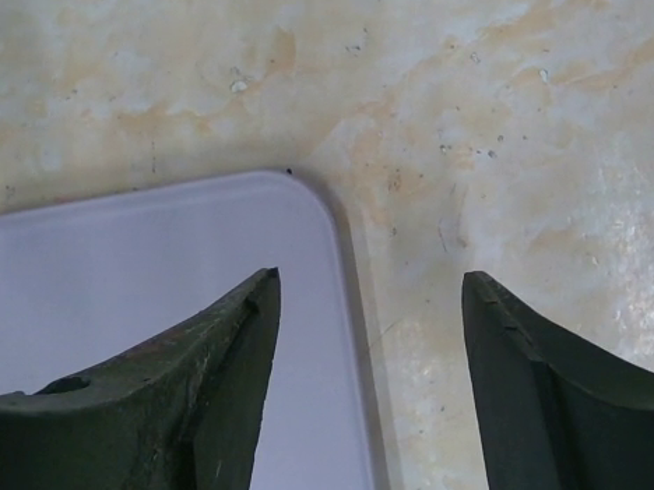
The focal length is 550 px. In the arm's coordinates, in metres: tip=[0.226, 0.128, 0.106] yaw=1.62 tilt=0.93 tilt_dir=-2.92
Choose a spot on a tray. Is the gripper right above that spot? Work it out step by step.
Tray: at (106, 275)
Going straight down, the gripper lands at: (421, 263)
Offset right in the picture ≈ -0.158 m
Offset up in the picture ≈ -0.009 m
Picture right, in the arm's axes = (cos(yaw), sin(yaw)) = (cos(1.62), sin(1.62)) = (-0.049, 0.999)
Picture up, in the arm's axes = (-sin(yaw), cos(yaw)) = (-0.999, -0.049)
Move = offset right × picture right + offset up × picture up = -0.158 × (-0.049, 0.999) + (-0.009) × (-0.999, -0.049) = (0.017, -0.157) m
Goal = tip + move = (0.226, 0.128) + (0.017, -0.157) = (0.243, -0.029) m
Distance to move = √(0.017² + (-0.157)²) = 0.158 m
Lined up (within 0.02 m)? 0.158 ≥ 0.02, so no
